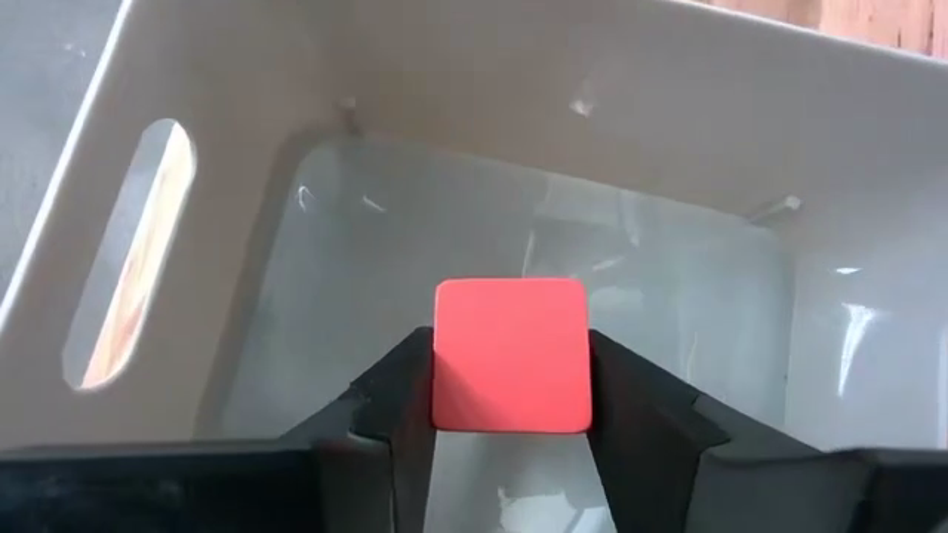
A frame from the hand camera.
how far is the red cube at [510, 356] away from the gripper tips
approx. 2 cm
